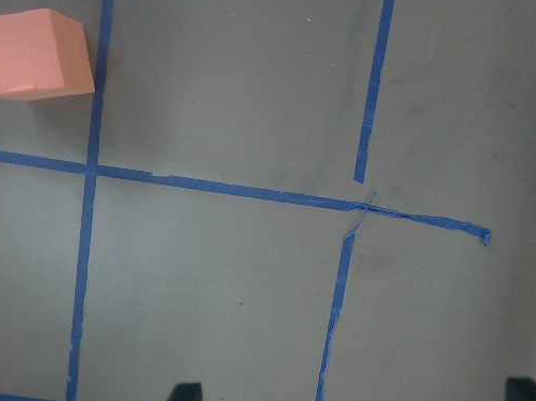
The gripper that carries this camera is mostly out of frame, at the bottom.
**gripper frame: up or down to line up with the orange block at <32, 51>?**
up

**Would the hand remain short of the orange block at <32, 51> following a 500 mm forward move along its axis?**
no

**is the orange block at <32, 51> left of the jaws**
yes

